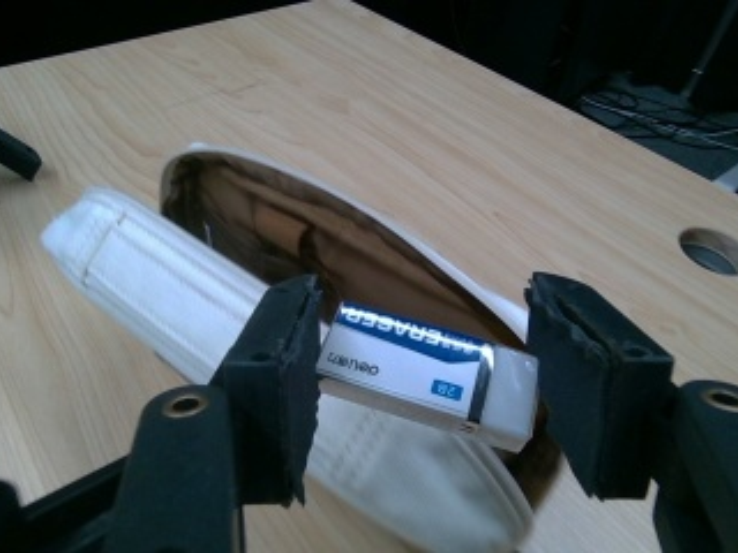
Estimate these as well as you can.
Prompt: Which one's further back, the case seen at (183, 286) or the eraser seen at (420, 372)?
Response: case

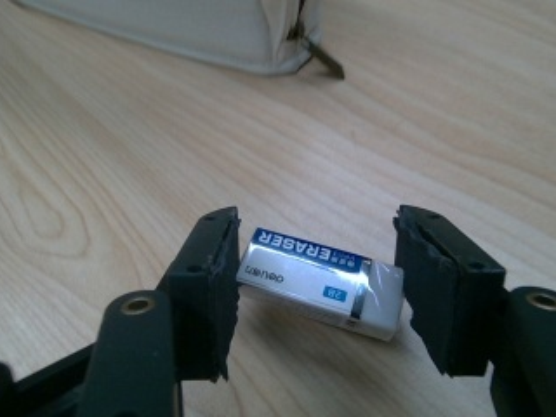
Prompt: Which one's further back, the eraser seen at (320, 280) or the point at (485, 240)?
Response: point at (485, 240)

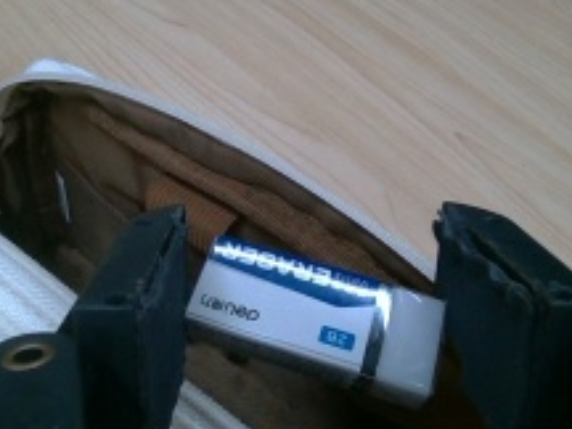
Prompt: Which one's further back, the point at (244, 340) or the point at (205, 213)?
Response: point at (205, 213)

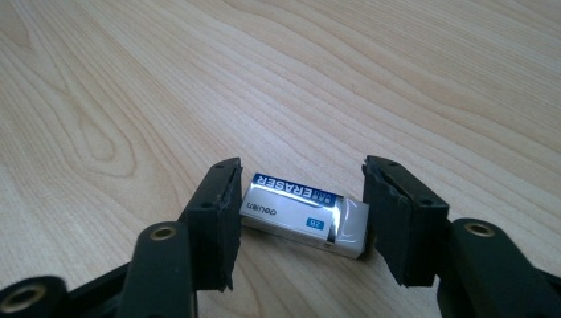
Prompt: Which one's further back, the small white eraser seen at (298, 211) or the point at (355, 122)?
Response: point at (355, 122)

